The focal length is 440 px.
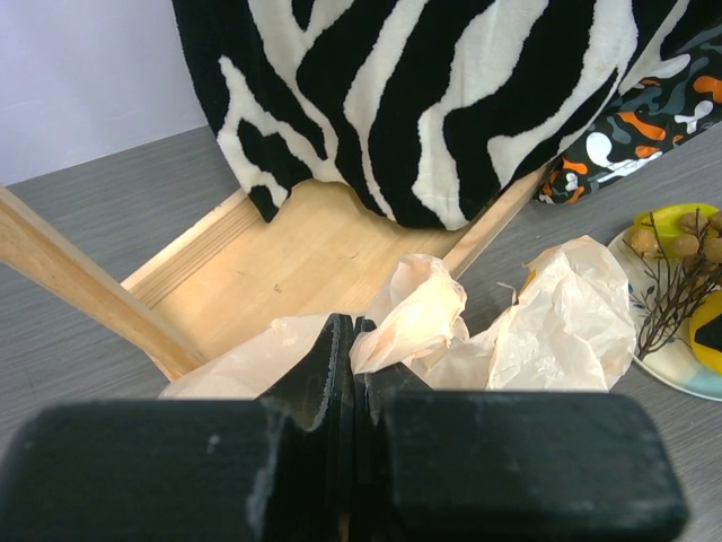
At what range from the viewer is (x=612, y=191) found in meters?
0.543

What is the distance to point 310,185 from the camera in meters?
0.540

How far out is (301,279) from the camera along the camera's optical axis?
48.8cm

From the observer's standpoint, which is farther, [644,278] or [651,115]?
[644,278]

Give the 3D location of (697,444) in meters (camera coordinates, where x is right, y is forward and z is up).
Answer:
(0.316, 0.412, -0.160)

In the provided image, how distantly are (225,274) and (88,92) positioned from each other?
26.4 cm

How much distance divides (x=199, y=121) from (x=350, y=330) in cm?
55.2

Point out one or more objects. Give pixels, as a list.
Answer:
- bag (412, 322)

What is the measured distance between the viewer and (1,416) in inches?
16.89

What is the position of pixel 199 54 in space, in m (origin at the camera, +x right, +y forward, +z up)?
(-0.120, 0.324, 0.161)

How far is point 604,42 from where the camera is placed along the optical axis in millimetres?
308

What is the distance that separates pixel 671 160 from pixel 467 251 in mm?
338

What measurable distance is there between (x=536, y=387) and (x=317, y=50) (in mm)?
303

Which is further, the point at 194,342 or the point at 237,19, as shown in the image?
the point at 194,342

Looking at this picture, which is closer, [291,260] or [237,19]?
[237,19]

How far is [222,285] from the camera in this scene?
19.12 inches

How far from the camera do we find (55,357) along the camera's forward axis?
45.6 cm

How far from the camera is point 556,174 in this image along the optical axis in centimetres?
47.0
